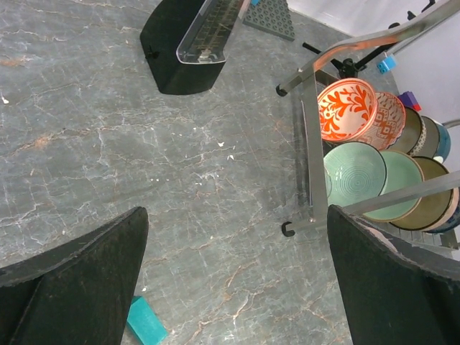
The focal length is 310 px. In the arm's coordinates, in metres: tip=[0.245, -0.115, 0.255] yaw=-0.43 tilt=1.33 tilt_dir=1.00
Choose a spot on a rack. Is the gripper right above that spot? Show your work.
Rack: at (311, 164)
Where the gripper would land: (122, 266)
Gap right in the picture ≈ 0.248 m
Gap up in the picture ≈ 0.161 m
Picture right, in the arm's axes = (cos(yaw), sin(yaw)) = (cos(-0.43), sin(-0.43)) = (0.909, -0.417)
Picture up, in the arm's axes = (-sin(yaw), cos(yaw)) = (0.417, 0.909)
Move = gap right * picture right + gap up * picture up = 0.248 * (0.909, -0.417) + 0.161 * (0.417, 0.909) = (0.293, 0.043) m
Goal = tip + move = (0.245, -0.115) + (0.293, 0.043) = (0.538, -0.072) m
Length of the move = sqrt(0.293^2 + 0.043^2) = 0.296 m
Lined up (within 0.02 m)? 0.296 >= 0.02, so no
